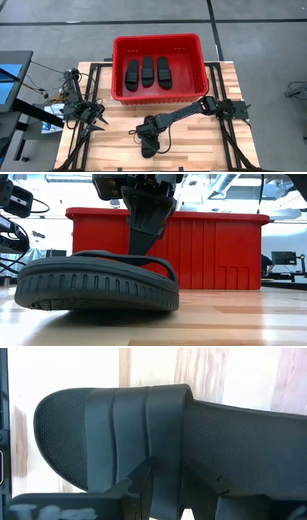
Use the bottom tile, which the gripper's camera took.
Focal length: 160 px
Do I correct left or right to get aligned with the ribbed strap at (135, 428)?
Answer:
left
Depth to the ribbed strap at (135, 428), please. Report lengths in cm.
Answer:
11
